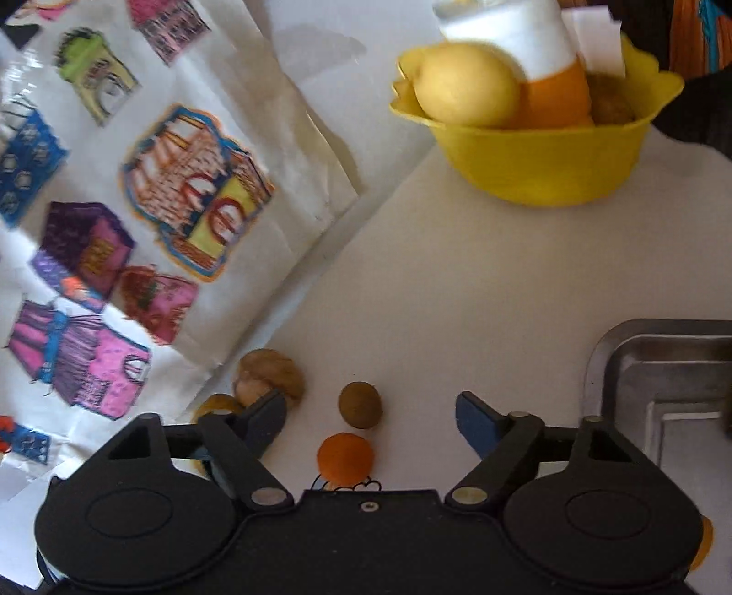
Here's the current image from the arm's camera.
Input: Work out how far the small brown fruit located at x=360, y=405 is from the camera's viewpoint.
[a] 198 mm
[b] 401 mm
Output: a
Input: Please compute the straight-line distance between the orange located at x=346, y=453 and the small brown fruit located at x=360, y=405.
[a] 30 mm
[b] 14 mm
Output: a
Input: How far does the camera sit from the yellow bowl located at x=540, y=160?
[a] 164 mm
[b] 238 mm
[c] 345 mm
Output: a
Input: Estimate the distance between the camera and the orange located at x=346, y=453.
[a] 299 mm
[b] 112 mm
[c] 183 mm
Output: c
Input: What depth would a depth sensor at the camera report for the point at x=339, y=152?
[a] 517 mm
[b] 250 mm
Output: b
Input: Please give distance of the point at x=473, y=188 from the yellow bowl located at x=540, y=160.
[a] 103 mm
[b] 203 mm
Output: a
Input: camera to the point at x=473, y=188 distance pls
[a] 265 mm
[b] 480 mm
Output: a
